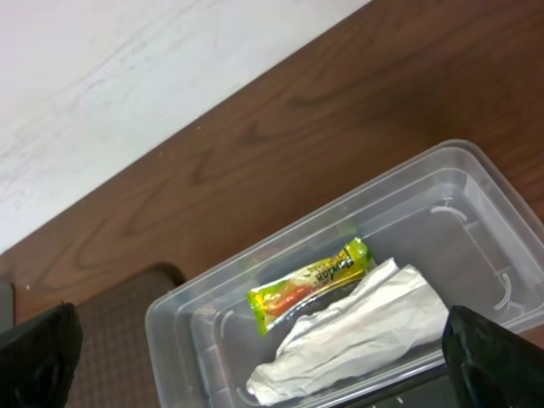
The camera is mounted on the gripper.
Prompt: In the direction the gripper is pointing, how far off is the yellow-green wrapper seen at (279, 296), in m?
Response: Around 0.223 meters forward.

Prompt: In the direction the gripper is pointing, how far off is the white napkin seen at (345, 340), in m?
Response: Around 0.178 meters forward.

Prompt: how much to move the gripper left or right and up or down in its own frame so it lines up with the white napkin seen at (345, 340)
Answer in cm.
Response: The sideways and vertical offset from the gripper's axis to the white napkin seen at (345, 340) is 7.8 centimeters to the right and 18.0 centimeters down.

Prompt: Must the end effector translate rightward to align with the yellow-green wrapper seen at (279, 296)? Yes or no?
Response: Yes

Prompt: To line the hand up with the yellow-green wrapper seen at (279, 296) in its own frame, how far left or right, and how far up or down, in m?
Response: It's 0.020 meters to the right and 0.166 meters down.

